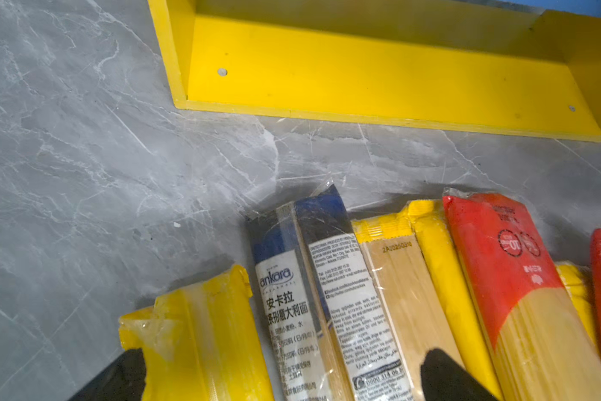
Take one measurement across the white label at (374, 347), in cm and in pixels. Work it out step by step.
True size ≈ 3.6 cm
Edge pixels: (343, 359), (394, 341)
Apparent size = √((394 − 343)² + (359 − 341)²) = 54 px
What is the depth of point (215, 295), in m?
0.196
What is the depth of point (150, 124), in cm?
26.5
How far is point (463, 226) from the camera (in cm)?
22.8
